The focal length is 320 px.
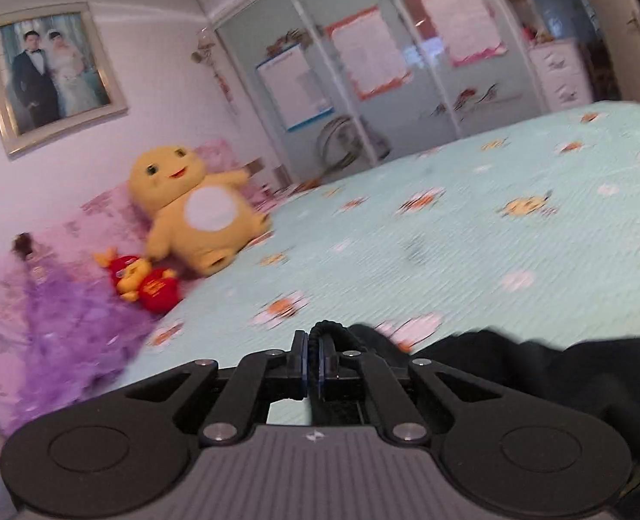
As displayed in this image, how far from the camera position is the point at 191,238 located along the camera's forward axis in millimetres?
1139

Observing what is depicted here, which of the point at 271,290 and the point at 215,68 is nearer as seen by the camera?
the point at 271,290

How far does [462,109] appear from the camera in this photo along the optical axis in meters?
1.84

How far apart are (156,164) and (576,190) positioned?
1355 mm

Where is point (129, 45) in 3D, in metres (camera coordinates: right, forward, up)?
(-1.137, 1.353, 1.290)

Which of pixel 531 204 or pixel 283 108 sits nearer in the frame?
pixel 531 204

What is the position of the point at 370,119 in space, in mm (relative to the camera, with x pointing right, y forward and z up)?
(360, 2117, 998)

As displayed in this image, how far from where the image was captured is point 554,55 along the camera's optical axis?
1351mm

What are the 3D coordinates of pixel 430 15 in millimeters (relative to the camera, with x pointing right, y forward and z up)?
(720, 1554, 1597)

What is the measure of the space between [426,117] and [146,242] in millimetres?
1878

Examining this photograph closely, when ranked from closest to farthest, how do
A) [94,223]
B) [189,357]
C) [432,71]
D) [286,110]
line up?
[189,357] → [94,223] → [432,71] → [286,110]

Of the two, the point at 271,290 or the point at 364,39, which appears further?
the point at 364,39

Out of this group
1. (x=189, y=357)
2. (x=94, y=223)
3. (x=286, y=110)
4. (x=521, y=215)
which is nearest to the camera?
(x=521, y=215)

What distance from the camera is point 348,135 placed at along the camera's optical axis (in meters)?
2.22

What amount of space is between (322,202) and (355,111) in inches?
45.96

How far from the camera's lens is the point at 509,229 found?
1.743 feet

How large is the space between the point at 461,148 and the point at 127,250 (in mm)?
1371

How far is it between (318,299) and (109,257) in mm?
878

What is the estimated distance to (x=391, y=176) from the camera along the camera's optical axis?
3.914 ft

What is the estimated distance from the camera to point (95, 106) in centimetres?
116.2

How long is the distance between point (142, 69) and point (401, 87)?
1.67 meters

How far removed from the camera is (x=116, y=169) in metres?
1.27

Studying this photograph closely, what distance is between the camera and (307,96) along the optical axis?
2156mm
